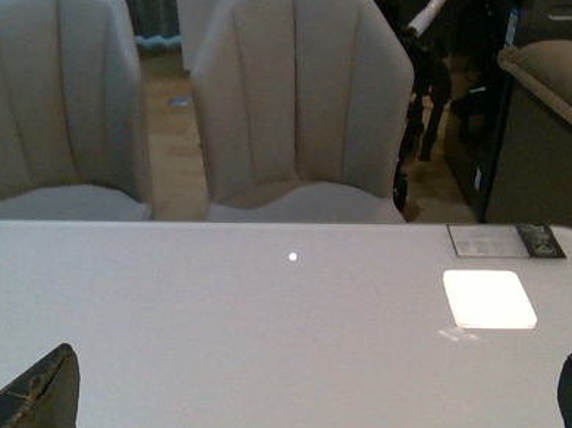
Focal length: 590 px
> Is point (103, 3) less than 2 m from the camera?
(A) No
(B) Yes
B
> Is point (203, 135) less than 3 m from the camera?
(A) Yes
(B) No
A
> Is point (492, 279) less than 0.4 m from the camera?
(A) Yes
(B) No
B
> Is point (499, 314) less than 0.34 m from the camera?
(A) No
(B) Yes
A
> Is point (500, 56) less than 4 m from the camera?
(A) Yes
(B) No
A
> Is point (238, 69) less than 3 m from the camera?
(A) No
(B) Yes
B
